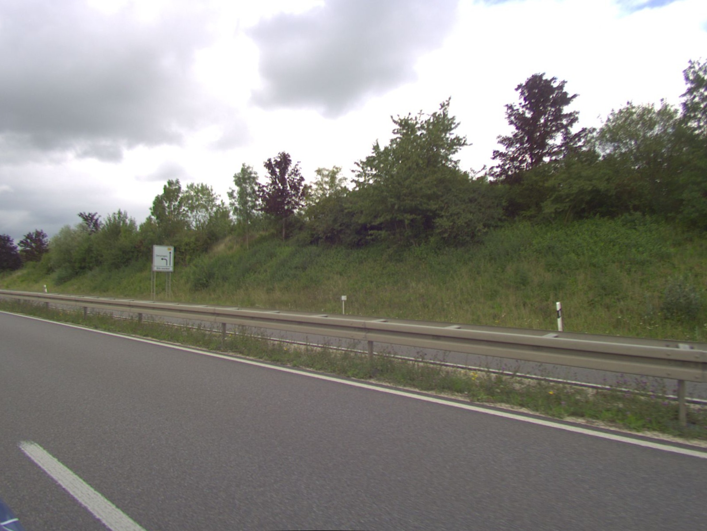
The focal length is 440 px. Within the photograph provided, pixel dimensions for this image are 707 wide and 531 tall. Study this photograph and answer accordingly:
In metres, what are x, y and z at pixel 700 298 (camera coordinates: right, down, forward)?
(11.26, 1.05, 15.22)

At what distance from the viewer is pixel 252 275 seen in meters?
33.3

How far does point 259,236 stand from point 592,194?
1082 inches

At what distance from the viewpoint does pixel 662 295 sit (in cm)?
1666

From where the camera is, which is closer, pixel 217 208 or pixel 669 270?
pixel 669 270

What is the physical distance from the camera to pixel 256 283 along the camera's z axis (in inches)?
1225

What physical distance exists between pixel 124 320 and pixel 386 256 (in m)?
15.8

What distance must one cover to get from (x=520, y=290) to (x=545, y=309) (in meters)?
2.12

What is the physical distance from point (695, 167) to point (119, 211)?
2204 inches

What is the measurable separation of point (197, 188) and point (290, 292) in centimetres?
2390

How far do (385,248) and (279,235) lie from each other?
50.1 ft

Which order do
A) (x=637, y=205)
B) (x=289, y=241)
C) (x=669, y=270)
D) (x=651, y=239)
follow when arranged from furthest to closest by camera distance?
(x=289, y=241) → (x=637, y=205) → (x=651, y=239) → (x=669, y=270)

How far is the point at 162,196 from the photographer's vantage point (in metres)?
43.8

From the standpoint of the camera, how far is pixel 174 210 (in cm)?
4397

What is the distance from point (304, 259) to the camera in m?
32.5

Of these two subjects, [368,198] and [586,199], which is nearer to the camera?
[586,199]

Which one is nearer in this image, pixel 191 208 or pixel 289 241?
pixel 289 241

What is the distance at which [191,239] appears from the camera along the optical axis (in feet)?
141

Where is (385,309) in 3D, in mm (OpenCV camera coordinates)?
(1602, 2135, 22519)

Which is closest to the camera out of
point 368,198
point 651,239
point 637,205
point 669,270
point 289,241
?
point 669,270

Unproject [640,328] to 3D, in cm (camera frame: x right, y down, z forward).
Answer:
(981, 211, 1591)

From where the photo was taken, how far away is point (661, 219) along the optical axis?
69.6 ft

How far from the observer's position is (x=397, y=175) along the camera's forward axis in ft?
82.7
